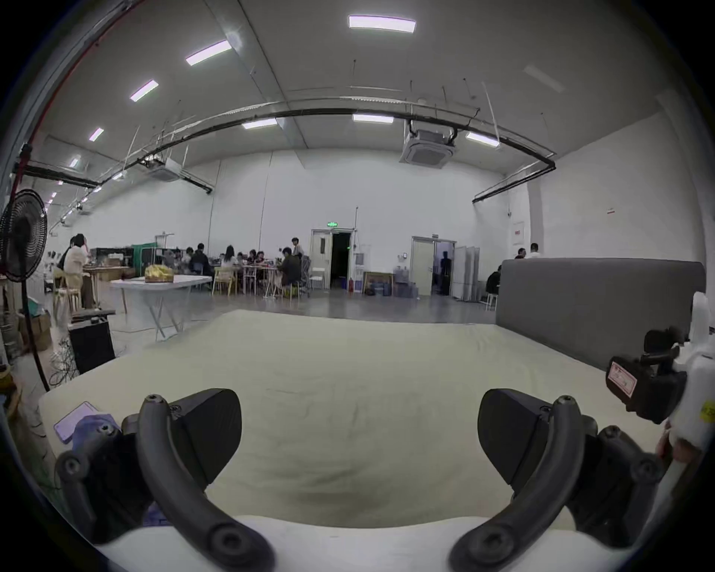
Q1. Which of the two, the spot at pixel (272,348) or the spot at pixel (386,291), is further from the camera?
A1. the spot at pixel (386,291)

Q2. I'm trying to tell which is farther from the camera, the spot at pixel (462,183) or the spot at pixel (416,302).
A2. the spot at pixel (462,183)

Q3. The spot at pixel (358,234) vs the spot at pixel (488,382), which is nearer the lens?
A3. the spot at pixel (488,382)

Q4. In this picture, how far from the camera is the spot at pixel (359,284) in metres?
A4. approx. 7.10 m

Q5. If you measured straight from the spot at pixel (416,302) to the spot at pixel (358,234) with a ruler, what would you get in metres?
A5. approx. 3.06 m

